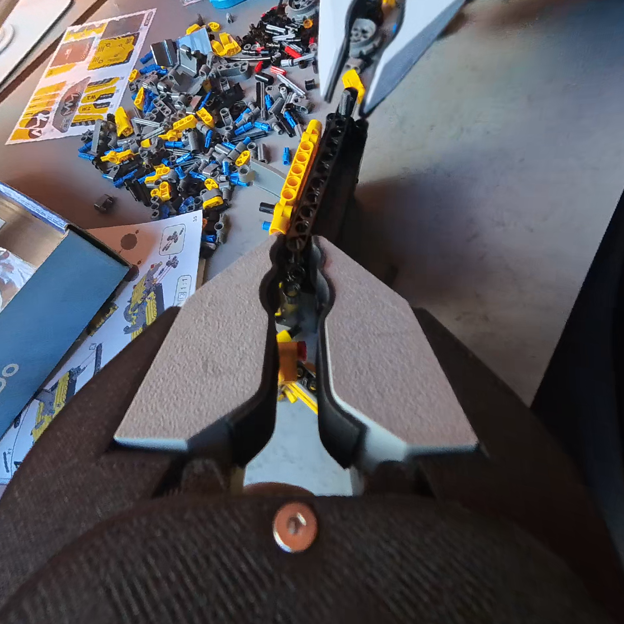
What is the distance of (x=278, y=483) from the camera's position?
0.202m

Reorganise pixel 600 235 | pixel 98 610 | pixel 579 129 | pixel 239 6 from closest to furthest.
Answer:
pixel 98 610, pixel 600 235, pixel 579 129, pixel 239 6

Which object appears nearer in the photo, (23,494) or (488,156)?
(23,494)

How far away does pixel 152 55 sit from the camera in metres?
0.346

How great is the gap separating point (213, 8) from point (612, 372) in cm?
49.0

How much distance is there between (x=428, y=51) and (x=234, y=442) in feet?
1.084

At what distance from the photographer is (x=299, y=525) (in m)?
0.056

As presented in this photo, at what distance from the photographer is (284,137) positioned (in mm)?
279

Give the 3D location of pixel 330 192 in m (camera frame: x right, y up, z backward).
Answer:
(0.008, 0.058, -0.169)

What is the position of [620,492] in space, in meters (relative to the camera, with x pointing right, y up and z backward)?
(0.181, -0.104, -0.235)

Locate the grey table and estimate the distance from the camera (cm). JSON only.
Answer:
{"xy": [499, 214], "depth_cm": 22.3}

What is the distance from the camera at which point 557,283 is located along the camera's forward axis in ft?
0.669

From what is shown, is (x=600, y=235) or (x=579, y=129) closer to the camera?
(x=600, y=235)

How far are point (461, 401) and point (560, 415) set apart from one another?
0.231 meters

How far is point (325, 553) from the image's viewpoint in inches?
2.02

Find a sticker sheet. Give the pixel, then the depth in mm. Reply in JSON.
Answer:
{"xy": [86, 73], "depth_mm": 367}

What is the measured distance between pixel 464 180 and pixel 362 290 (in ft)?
0.584

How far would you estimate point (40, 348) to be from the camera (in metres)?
0.223

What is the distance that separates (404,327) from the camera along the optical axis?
0.091 meters
